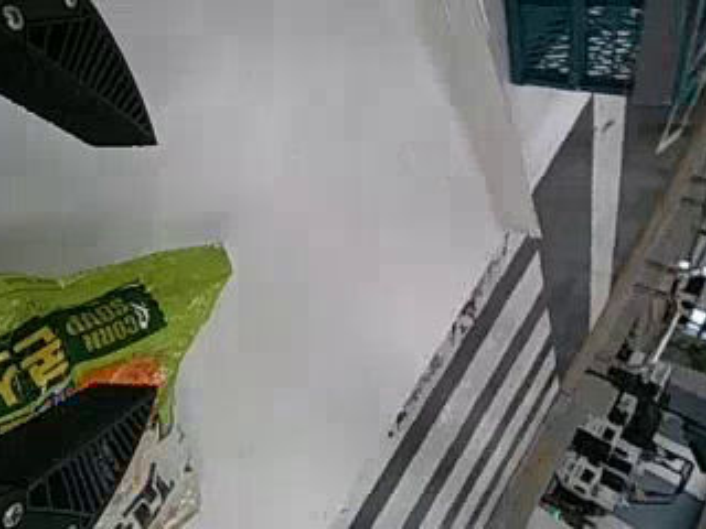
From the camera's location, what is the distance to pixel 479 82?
447 millimetres

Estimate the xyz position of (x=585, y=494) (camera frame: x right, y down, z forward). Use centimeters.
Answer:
(376.0, 374.7, 796.3)

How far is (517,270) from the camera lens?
10.369 ft

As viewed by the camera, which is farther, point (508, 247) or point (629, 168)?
point (629, 168)

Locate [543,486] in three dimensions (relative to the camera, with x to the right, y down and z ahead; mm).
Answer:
(2777, 3249, 7152)

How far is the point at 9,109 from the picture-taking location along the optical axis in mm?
209

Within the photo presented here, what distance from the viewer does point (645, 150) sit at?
15.680ft

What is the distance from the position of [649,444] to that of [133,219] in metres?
10.423

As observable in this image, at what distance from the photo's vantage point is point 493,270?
283.5 cm

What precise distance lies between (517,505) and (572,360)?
86.27 inches

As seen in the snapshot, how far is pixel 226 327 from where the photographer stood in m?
0.347

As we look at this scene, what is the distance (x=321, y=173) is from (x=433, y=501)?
3828mm

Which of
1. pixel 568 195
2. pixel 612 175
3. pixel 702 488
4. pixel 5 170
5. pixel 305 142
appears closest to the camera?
pixel 5 170

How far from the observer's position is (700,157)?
6901 mm

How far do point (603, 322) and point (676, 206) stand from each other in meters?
1.933

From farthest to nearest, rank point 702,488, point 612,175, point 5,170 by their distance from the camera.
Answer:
1. point 702,488
2. point 612,175
3. point 5,170

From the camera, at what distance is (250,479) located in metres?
0.433

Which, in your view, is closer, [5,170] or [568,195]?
[5,170]

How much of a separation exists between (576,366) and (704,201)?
12.222 ft

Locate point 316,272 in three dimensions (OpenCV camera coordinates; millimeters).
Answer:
(-31, 7, 403)

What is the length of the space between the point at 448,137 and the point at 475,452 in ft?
13.348

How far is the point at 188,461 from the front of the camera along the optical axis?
14.12 inches

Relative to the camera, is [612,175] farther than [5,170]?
Yes
